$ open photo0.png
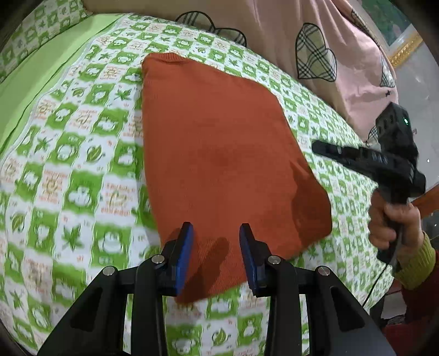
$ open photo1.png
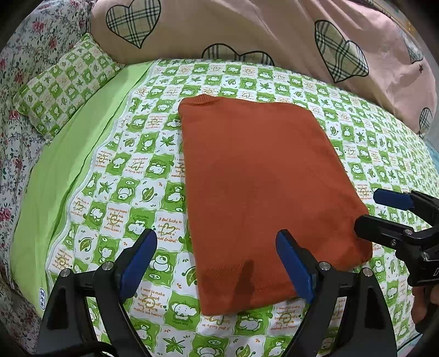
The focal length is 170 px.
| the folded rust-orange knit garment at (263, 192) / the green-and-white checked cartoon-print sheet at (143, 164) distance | 7.5 inches |
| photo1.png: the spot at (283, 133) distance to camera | 9.4 inches |
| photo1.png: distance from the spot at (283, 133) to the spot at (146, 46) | 19.1 inches |
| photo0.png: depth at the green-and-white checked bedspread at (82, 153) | 5.7 inches |
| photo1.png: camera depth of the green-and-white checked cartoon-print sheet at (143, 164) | 10.1 inches |
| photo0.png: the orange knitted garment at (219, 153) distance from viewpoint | 7.1 inches |
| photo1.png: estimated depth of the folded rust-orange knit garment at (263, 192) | 7.6 inches |
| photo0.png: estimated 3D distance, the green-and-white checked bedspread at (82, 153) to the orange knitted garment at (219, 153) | 6.2 inches |
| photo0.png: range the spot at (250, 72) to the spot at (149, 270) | 16.2 inches |
